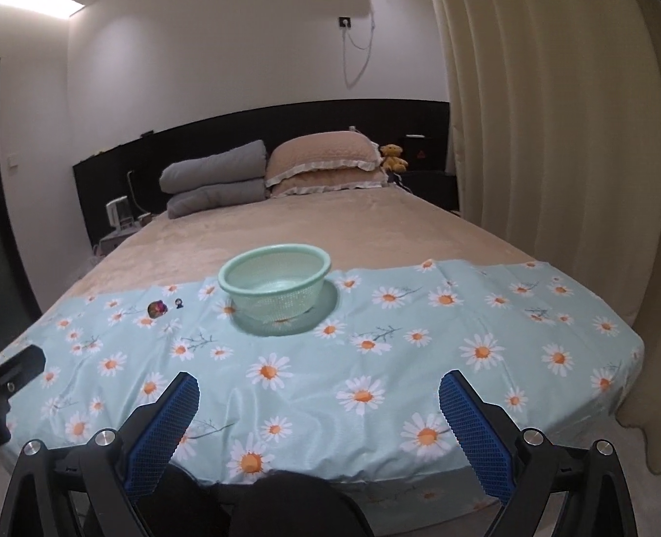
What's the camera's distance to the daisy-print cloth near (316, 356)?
16.2 inches.
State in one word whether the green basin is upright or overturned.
Upright
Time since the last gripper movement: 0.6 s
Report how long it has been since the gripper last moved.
The gripper last moved 0.6 s ago.
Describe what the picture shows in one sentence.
A gripper's two blue-padded fingers are in front of a bed where a pale green basin and a small dark trinket sit on a floral cloth, with pillows and a teddy bear near the headboard.
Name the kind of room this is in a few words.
A bedroom
